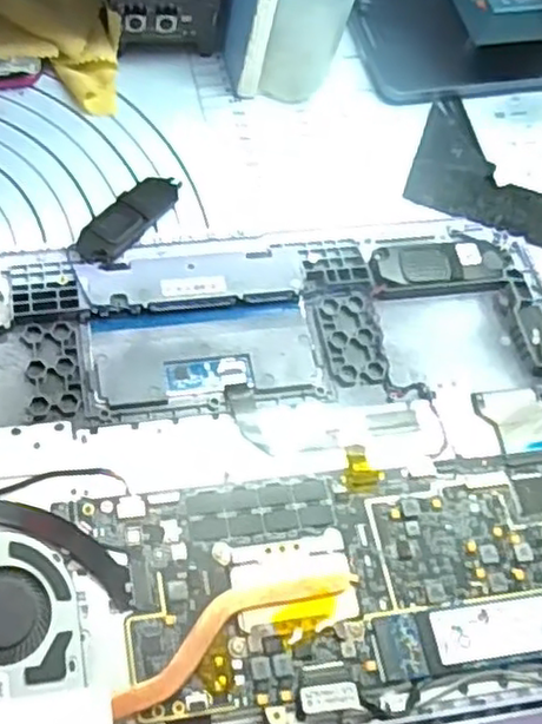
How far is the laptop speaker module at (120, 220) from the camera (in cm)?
36.4
